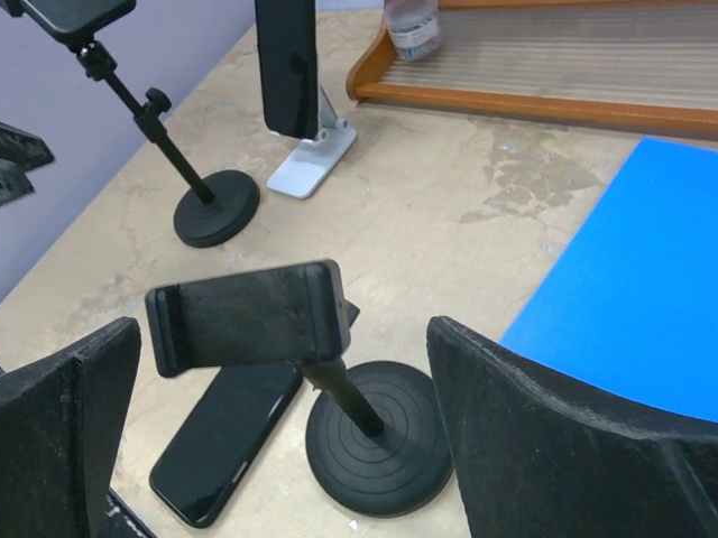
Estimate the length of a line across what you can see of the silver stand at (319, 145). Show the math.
Physical size ≈ 10.9 cm
Edge pixels: (291, 196), (336, 116)
Apparent size = sqrt((336 - 291)^2 + (196 - 116)^2) = 92 px
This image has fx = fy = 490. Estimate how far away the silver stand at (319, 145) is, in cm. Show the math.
Depth = focal length * physical size / apparent size = 490 * 10.9 / 92 = 58.1 cm
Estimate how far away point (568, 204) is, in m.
0.40
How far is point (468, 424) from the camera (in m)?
0.12
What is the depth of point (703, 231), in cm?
33.6
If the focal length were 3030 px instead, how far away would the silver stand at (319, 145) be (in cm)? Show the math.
Depth = focal length * physical size / apparent size = 3030 * 10.9 / 92 = 359.0 cm
